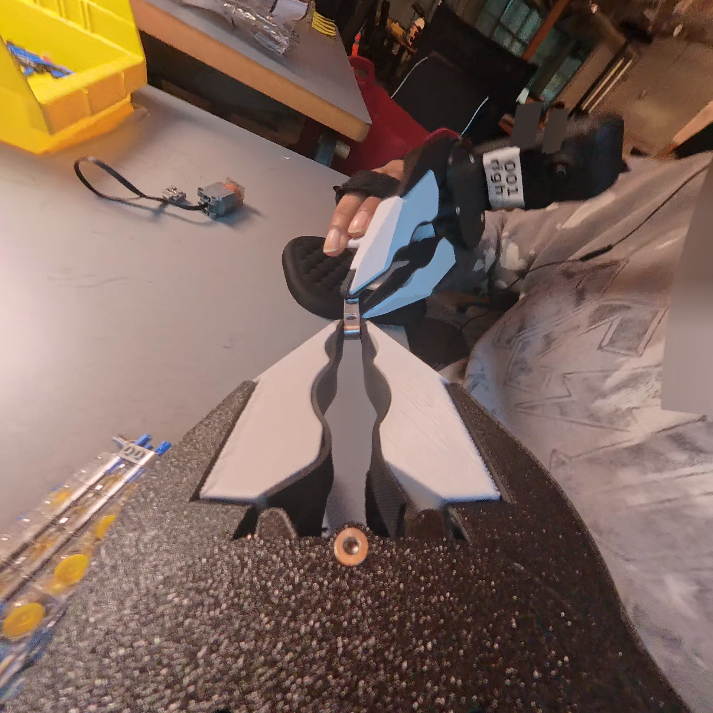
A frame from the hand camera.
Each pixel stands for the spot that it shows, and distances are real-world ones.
straight-line distance the point at x=395, y=270 to the point at x=58, y=387 - 222 mm
the point at x=76, y=140 farther than the point at x=395, y=270 by - 115 mm
which farther the point at x=540, y=64 or the point at x=118, y=33 - The point at x=540, y=64
the point at x=567, y=311 range from camera - 262 mm
distance from the point at x=540, y=64 to the point at x=510, y=351 - 7180 mm
the point at x=510, y=351 depth value - 293 mm
